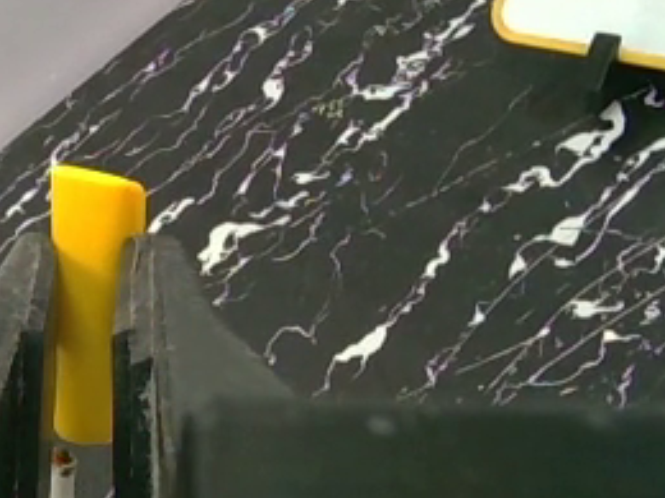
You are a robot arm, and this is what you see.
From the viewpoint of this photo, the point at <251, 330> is 0.523 m away.
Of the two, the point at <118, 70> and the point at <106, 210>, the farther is the point at <118, 70>.
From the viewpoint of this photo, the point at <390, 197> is 0.558 m away.
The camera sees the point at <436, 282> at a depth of 0.506 m.
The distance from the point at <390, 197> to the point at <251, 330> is 0.106 m.
